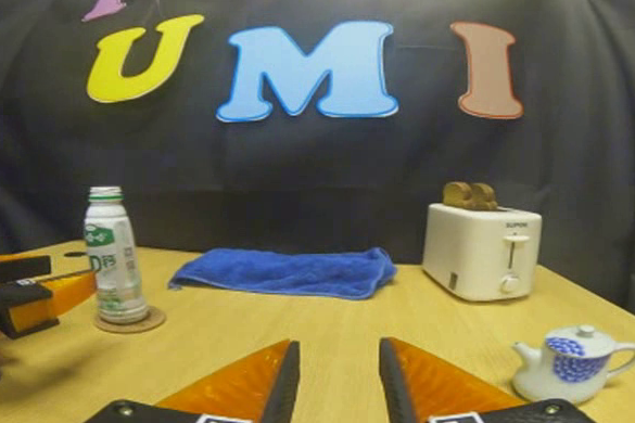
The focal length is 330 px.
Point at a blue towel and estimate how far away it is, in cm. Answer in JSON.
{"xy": [346, 277], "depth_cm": 48.1}
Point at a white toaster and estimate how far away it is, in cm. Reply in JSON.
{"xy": [482, 241], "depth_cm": 38.7}
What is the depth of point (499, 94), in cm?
55.6
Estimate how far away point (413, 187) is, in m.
0.616
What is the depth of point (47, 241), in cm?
67.5
